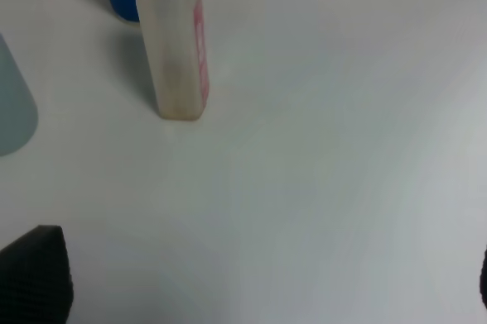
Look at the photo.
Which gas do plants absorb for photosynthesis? Carbon dioxide
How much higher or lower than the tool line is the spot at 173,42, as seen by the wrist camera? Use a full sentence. Seen from the wrist camera, the spot at 173,42 sits off the gripper axis vertically, at 0.5 cm up.
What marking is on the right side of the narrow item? Pinkish-red markings
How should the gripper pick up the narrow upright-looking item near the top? Close the jaws gently across its narrow sides so it isn't crushed.
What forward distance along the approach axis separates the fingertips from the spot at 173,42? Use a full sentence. In the pointing direction, the distance still to close between the jaws and the spot at 173,42 is 26.2 cm.
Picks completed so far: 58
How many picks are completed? 58 picks have been completed so far.
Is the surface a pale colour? Yes, the surface is a pale whitish grey.
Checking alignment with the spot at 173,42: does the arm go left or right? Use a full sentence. The side of the gripper that the spot at 173,42 is on is the left.
